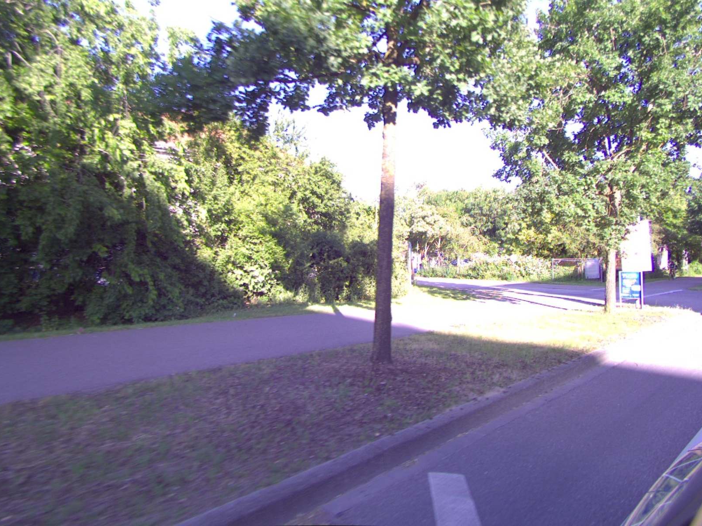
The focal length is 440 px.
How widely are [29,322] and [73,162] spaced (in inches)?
164

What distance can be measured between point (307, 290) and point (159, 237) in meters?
4.98

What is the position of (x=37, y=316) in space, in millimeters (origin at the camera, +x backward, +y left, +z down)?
(-11116, 8309, 1360)

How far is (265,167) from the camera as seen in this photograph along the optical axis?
54.3 feet

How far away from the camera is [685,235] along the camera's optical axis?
151ft

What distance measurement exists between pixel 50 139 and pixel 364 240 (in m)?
11.7

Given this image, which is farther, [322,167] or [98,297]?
[322,167]

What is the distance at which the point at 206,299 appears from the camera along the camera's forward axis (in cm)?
1268

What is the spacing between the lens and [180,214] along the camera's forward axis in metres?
11.1

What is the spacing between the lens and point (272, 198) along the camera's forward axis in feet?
50.1

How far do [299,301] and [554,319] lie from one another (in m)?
7.54

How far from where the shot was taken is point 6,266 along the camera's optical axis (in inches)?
366

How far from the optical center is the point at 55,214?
26.5 ft

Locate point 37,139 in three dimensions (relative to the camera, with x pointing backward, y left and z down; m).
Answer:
(-8.37, 6.30, -2.40)

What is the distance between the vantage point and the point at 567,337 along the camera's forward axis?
25.7 ft

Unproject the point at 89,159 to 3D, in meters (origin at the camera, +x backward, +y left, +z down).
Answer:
(-9.16, 5.71, -2.17)

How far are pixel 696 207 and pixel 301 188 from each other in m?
33.1

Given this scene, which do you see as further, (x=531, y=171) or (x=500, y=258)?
(x=500, y=258)

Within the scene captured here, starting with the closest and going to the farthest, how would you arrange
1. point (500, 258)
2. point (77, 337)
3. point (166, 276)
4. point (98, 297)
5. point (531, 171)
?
point (77, 337), point (98, 297), point (166, 276), point (531, 171), point (500, 258)

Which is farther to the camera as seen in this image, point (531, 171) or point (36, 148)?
point (531, 171)

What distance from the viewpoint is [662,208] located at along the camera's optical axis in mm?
59884

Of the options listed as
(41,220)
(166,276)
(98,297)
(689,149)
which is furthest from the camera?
(689,149)

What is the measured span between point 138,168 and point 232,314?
383cm
